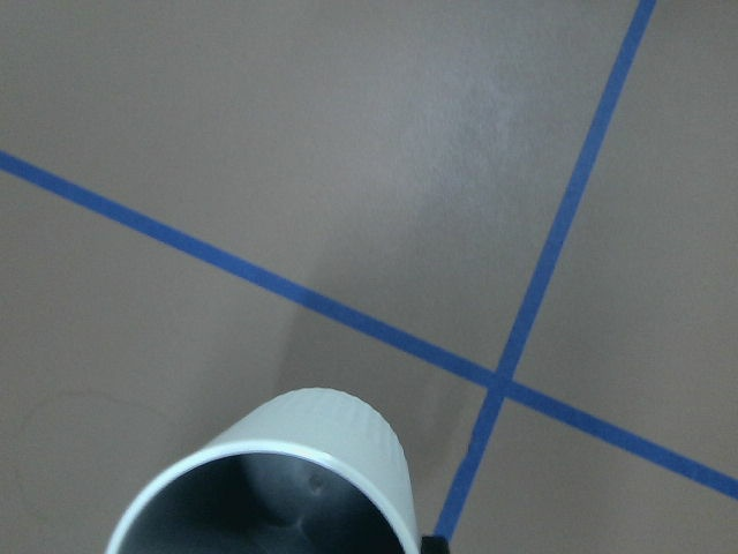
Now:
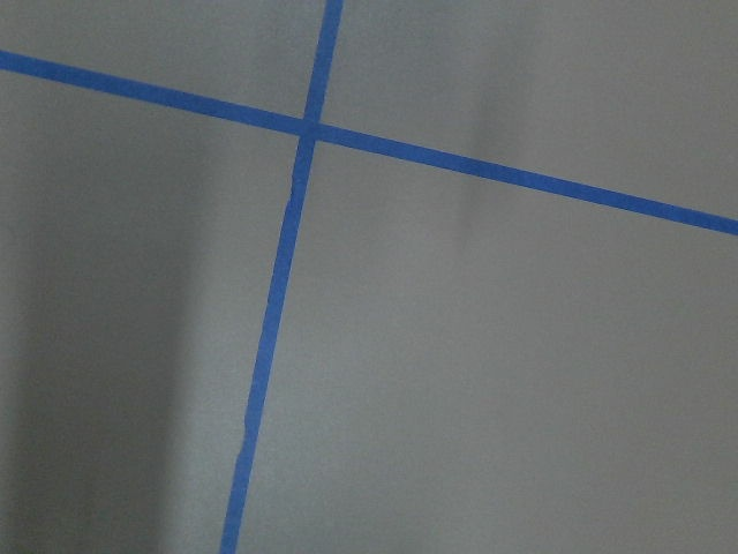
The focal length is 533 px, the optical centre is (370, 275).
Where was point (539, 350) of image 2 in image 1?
out of view
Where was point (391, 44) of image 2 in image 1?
[602, 311]
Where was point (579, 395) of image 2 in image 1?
out of view
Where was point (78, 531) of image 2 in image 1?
out of view
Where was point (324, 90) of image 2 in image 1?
[523, 345]
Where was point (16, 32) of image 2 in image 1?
[240, 237]
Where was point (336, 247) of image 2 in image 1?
[506, 523]
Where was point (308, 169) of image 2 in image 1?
[491, 425]
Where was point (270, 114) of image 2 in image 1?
[462, 359]
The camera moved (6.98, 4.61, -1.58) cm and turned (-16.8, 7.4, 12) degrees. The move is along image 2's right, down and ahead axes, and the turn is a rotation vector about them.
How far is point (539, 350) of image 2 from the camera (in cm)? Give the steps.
In image 1: out of view, so can't triangulate
Estimated depth ≈ 34.7 cm
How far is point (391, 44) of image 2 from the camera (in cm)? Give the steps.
In image 1: (602, 311)
Lens distortion: small
Corrected for the turn = (602, 311) rotated by (16.8, -7.4, -12) degrees = (517, 113)
Disparity in x = 517 - 391 = 126 px
Pixels from centre = 517 - 370 = 147 px
Depth = (focal length × move right - pixels from centre × move ahead) / disparity = (533 × 6.98 - 147 × (-1.58)) / 126 = (3720.34 - (-232.26)) / 126 = 3952.6 / 126 = 31.4 cm
